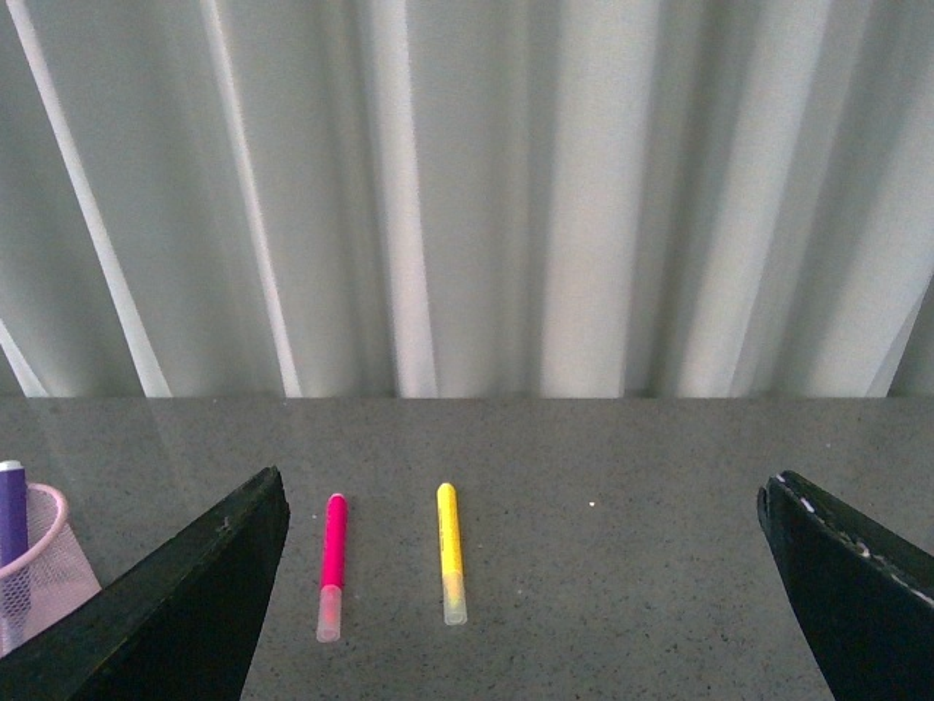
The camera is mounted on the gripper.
If the gripper were to line up with the yellow marker at [448, 529], would it shift left or right?
1. left
2. right
1.

How far away does the pink pen at [336, 525] sit from the point where this was shot?
1. 160.2 centimetres
2. 46.8 centimetres
3. 106.3 centimetres
4. 70.5 centimetres
2.

What move in the plane at right angles to the fingers makes the tool tip face the pink pen at [336, 525] head-on?
1. 11.5 centimetres to the left / 28.1 centimetres down
2. 11.5 centimetres to the right / 28.1 centimetres up
3. 11.5 centimetres to the left / 28.1 centimetres up
4. 11.5 centimetres to the right / 28.1 centimetres down
1.

